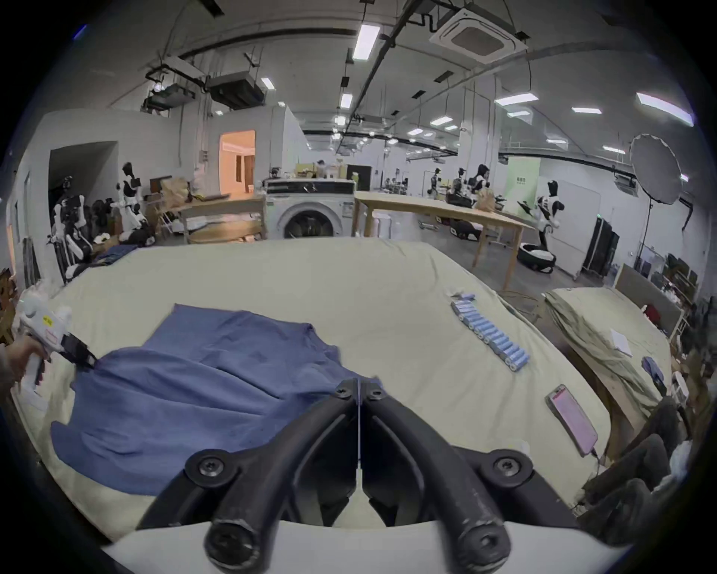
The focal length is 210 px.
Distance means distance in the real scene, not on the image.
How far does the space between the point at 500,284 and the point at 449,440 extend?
242.9 centimetres

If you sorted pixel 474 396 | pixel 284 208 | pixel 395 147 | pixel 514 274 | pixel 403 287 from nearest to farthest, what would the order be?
pixel 474 396 < pixel 403 287 < pixel 284 208 < pixel 514 274 < pixel 395 147

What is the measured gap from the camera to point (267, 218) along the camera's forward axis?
1.28 metres

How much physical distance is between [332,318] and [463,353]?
0.940 feet

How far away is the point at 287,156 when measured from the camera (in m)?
5.54

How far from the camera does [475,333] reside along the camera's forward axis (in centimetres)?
44.5

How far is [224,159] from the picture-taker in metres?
4.87

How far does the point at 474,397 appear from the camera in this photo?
11.44 inches

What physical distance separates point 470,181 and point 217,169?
654.2cm

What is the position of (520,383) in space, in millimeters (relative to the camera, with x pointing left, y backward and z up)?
(-315, -306, -188)

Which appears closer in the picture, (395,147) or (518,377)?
(518,377)

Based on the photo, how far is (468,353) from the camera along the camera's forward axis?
38.5 centimetres

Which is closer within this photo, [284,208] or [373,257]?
[373,257]

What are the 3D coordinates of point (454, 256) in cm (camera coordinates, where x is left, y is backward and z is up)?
(-139.1, -285.6, 44.9)

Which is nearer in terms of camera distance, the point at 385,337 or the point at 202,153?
the point at 385,337

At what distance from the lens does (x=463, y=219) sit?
4.757 feet

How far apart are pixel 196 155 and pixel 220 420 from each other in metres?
6.70

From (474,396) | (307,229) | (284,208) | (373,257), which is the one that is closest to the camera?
(474,396)

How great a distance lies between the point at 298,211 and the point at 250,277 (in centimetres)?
85.2

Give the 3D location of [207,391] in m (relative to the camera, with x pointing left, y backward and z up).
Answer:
(0.228, -0.243, -0.157)

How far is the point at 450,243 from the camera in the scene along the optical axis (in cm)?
352.7

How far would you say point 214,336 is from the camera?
33.7 centimetres

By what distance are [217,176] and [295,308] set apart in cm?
669.5
